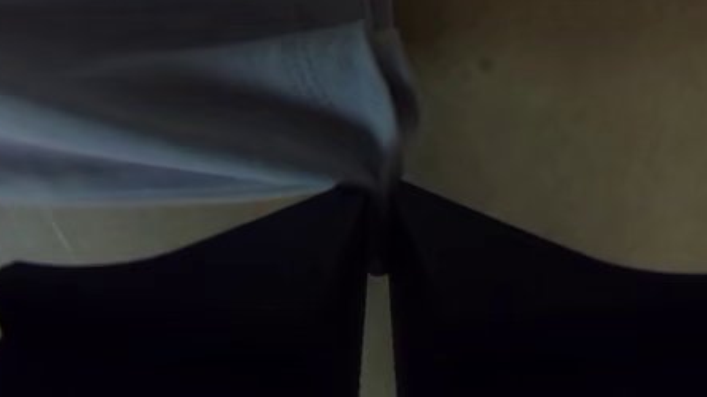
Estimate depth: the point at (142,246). Looks like 17.8 cm.
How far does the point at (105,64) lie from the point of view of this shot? Estimated at 14.1 cm.
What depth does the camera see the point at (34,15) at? Around 13.8 cm.
